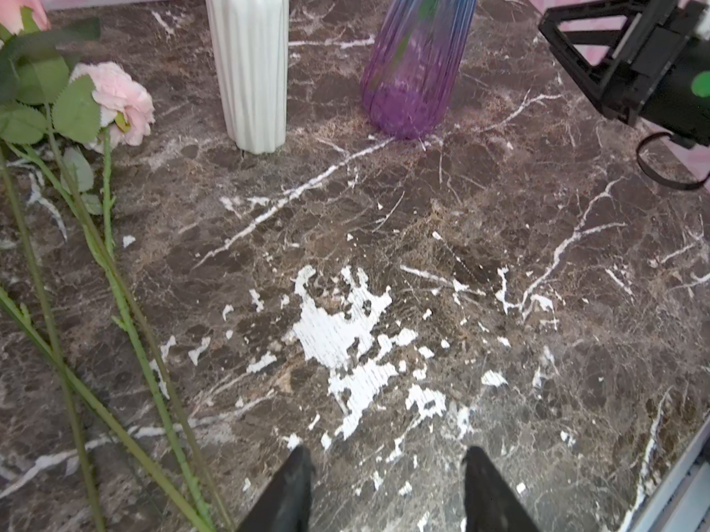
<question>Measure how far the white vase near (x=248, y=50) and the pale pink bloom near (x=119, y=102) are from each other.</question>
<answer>roughly 13.0 centimetres</answer>
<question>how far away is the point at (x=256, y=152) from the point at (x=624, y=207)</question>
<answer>roughly 47.6 centimetres</answer>
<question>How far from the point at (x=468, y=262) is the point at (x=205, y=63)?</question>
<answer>roughly 36.4 centimetres</answer>
